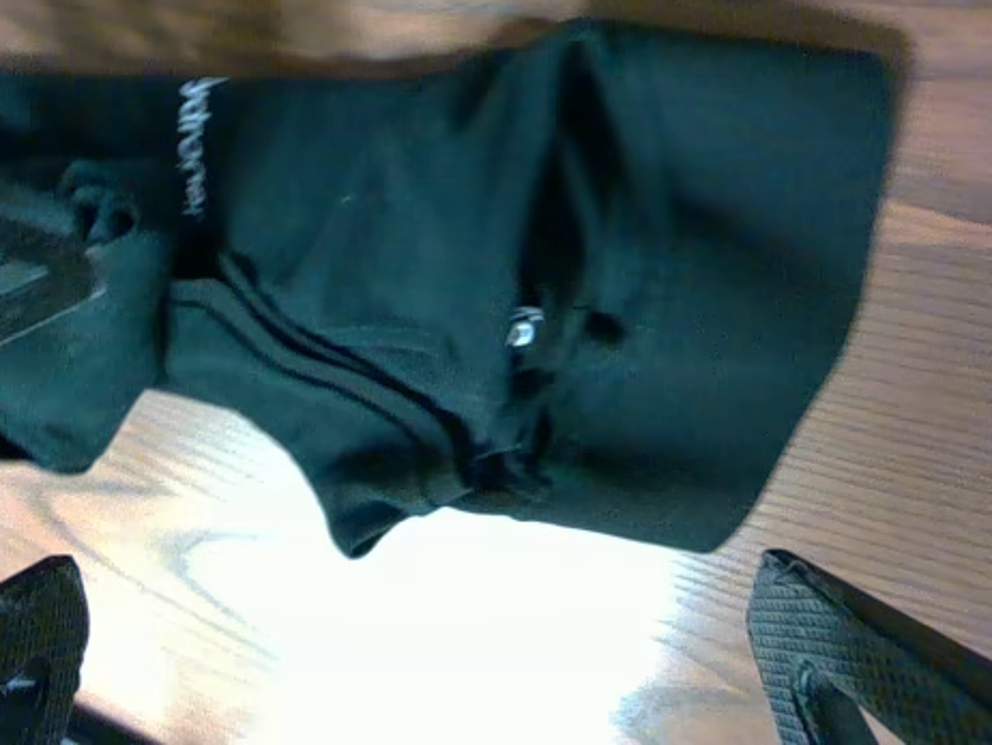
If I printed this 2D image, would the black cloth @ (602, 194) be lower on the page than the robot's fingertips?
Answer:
no
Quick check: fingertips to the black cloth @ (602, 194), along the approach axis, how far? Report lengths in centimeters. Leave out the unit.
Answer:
14.1
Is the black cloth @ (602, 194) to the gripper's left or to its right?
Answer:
right
